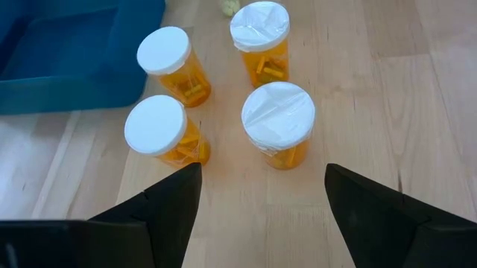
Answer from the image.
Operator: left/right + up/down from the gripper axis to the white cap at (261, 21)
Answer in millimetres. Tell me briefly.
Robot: Go 5 mm right and 75 mm up.
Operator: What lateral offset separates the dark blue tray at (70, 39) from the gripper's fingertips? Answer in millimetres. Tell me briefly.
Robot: 255 mm left.
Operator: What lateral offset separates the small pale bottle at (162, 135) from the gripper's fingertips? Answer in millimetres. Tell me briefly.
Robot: 63 mm left.
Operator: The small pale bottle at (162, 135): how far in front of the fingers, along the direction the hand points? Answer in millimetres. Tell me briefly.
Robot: 57 mm.
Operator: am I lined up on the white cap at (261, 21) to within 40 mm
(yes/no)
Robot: No.
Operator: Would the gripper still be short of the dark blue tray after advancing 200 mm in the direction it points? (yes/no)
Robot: Yes.
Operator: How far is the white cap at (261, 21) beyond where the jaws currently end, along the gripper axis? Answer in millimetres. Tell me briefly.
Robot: Approximately 106 mm.
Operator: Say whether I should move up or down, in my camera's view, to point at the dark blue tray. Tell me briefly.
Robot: Needs to go up.
